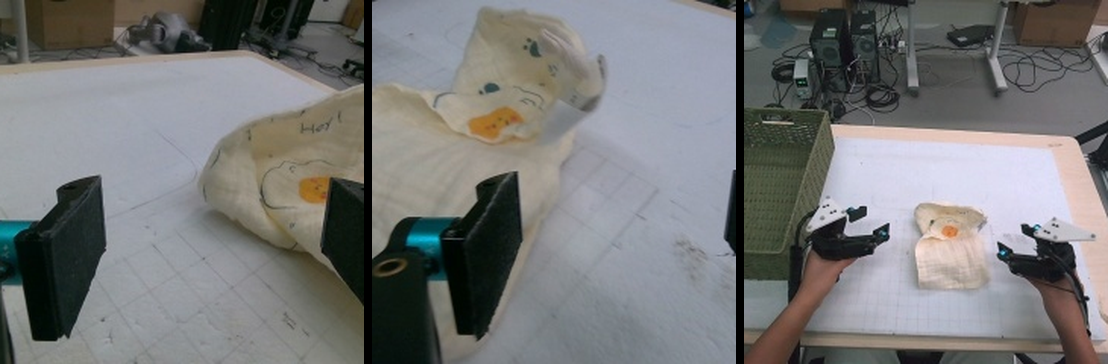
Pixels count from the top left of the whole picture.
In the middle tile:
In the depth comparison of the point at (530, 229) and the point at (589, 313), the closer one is the point at (589, 313).
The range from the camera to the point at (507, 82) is 0.203m.
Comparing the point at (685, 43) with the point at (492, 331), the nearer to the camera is the point at (492, 331).
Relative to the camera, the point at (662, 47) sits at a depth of 0.306m.
